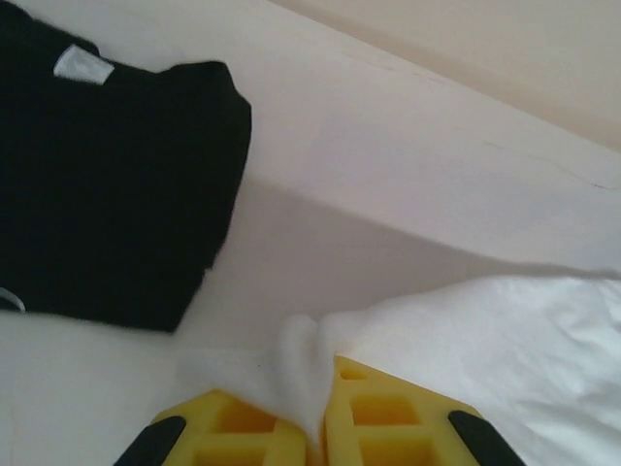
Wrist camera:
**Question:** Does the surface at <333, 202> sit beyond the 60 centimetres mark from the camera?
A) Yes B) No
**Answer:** B)

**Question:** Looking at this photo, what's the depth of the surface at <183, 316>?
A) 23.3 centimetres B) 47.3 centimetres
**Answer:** A)

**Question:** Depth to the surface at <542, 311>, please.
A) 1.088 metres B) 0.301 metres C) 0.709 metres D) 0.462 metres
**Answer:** B)

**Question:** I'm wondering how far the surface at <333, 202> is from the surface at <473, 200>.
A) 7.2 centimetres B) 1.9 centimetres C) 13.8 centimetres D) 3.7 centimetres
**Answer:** C)

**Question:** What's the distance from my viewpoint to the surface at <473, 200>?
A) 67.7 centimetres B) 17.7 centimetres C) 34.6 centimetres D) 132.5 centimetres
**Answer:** C)

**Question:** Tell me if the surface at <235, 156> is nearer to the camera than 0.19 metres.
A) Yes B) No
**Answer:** B)

